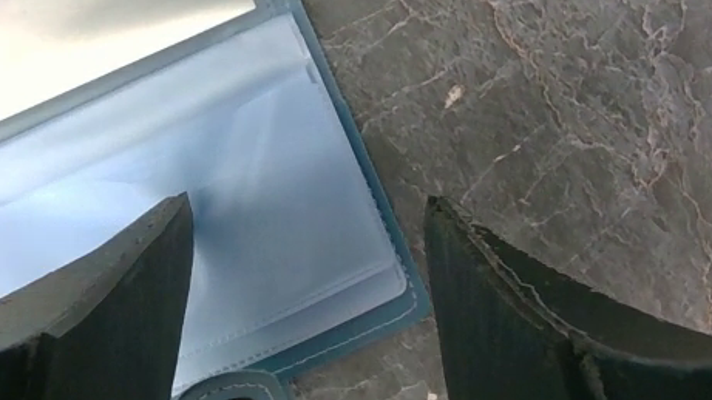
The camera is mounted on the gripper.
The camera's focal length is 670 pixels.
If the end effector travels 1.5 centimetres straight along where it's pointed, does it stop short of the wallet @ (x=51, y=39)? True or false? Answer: true
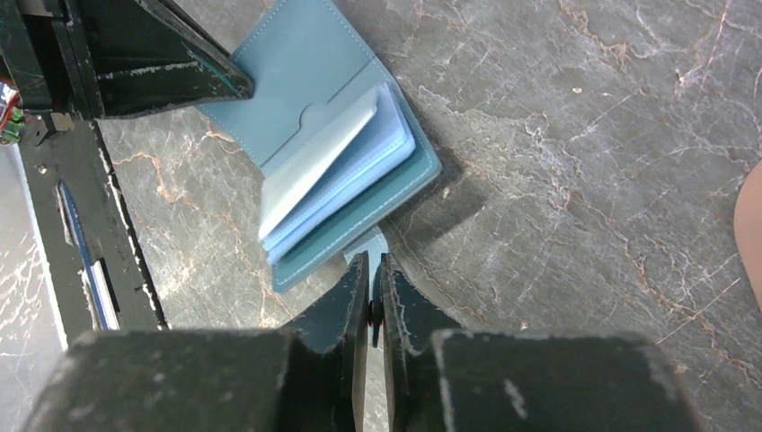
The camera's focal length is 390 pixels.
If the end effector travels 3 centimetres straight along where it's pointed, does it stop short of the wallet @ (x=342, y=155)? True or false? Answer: true
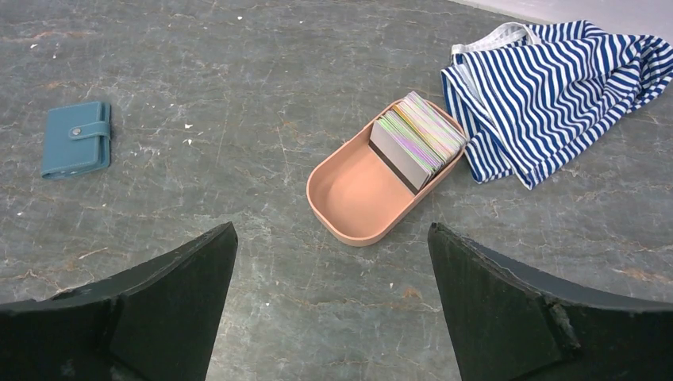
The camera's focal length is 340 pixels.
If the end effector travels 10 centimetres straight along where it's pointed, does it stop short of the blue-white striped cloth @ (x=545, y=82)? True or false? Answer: true
